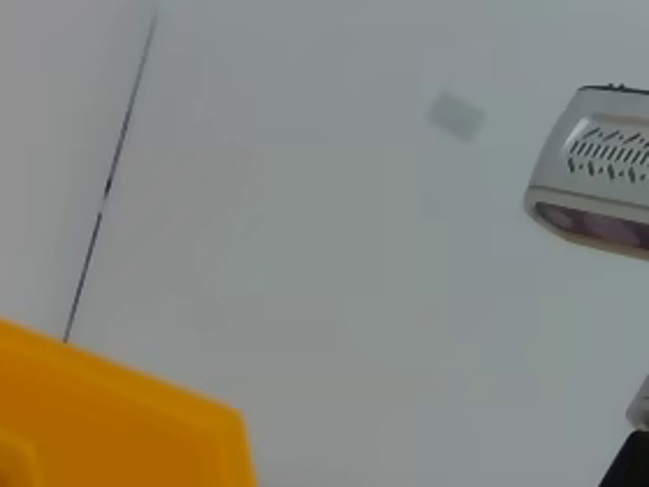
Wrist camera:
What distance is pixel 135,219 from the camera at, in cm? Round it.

87cm.

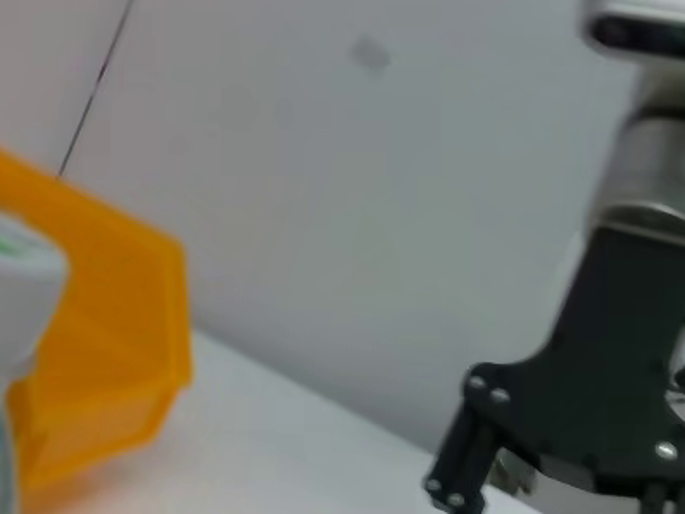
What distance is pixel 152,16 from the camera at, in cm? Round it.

85cm.

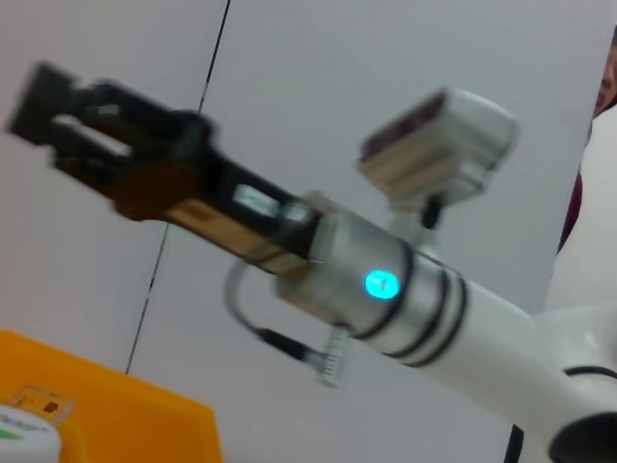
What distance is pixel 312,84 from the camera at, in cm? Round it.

86cm.

